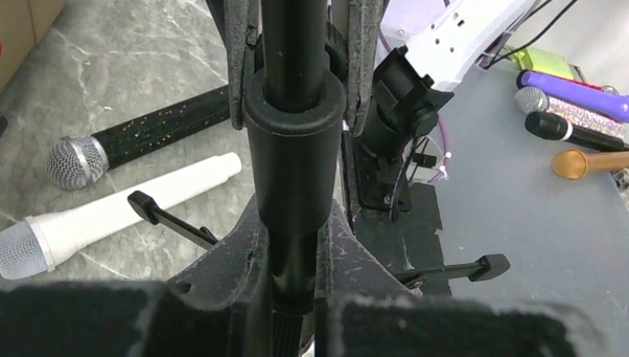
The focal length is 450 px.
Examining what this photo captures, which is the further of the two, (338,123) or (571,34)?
(571,34)

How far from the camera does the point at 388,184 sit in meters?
0.565

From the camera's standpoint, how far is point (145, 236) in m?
0.442

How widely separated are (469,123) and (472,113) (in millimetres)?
27

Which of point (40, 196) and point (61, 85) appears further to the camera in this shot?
point (61, 85)

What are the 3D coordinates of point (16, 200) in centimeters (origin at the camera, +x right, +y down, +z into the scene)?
(-27.6, 2.0, 42.0)

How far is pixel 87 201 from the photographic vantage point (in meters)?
0.441

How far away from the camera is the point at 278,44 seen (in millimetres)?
71

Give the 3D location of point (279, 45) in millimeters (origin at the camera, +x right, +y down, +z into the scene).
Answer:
(-6, -21, 71)

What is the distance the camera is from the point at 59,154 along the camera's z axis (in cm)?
40.8

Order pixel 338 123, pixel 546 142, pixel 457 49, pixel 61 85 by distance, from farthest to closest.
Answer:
1. pixel 546 142
2. pixel 61 85
3. pixel 457 49
4. pixel 338 123

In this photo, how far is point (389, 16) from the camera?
0.778 metres

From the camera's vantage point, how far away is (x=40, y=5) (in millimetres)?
480

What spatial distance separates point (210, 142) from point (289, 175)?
0.456 metres

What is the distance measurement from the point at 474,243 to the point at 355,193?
0.168 metres

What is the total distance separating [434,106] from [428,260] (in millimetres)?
180

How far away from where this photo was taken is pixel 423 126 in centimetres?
50.6

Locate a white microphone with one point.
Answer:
(120, 207)
